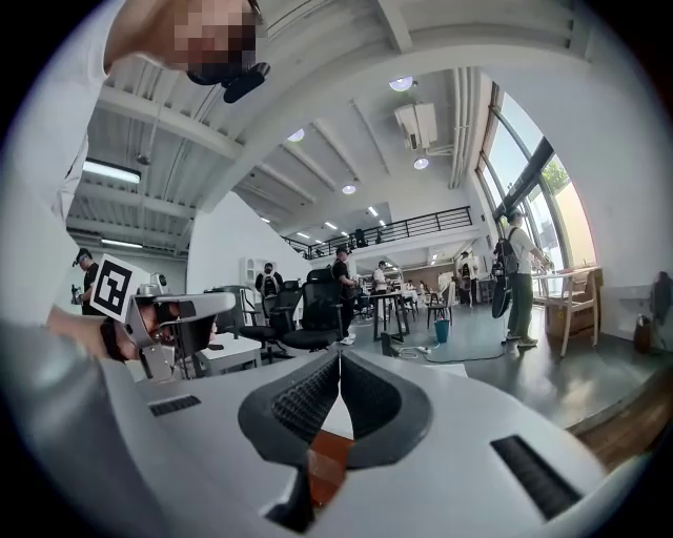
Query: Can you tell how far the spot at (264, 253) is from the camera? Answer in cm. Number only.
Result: 464.6
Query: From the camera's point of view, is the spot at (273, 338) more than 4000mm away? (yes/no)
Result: No
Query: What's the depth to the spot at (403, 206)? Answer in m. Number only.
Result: 6.925
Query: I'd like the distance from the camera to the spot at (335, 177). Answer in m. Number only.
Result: 7.384
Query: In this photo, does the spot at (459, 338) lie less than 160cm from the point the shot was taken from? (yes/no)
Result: No
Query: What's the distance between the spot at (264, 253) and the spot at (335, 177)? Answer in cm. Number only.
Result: 544.1
